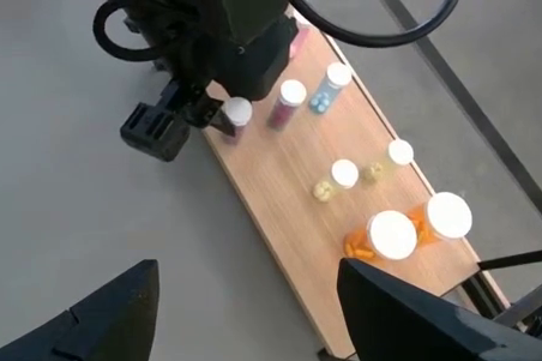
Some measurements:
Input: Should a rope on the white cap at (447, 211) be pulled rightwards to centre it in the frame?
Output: No.
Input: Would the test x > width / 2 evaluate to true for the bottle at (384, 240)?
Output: Yes.
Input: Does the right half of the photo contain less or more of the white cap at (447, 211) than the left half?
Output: More.
